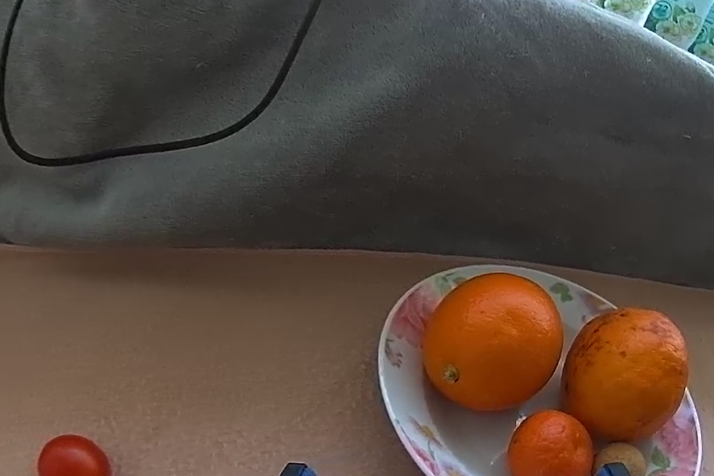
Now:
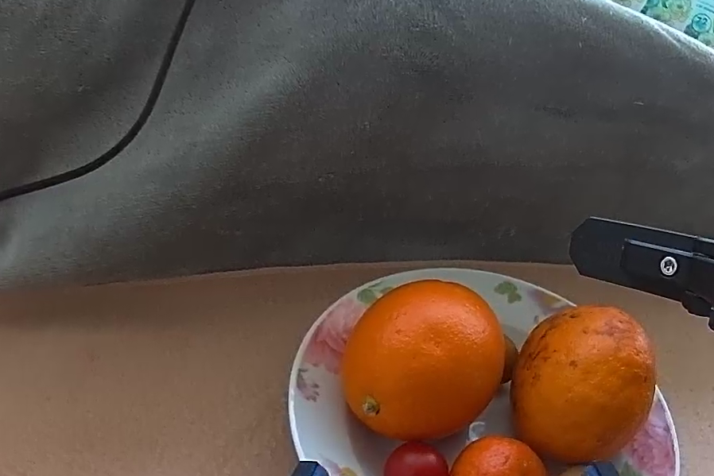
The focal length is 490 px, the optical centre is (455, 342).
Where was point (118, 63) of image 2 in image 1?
[240, 48]
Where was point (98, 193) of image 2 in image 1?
[204, 163]
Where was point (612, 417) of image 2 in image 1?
[651, 402]
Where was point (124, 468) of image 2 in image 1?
[211, 416]
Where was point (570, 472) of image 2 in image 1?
[612, 446]
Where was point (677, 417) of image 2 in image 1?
[700, 413]
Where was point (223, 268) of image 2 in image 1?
[309, 245]
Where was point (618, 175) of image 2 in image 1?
[662, 197]
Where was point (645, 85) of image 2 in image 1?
[693, 121]
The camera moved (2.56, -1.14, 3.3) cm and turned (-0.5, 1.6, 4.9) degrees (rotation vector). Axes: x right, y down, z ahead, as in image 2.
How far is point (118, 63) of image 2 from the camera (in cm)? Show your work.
In image 1: (240, 48)
Lens distortion: too large to triangulate
Depth by eye ~ 14.5 cm
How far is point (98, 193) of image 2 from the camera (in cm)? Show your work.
In image 1: (204, 163)
Lens distortion: too large to triangulate
Depth by eye ~ 17.4 cm
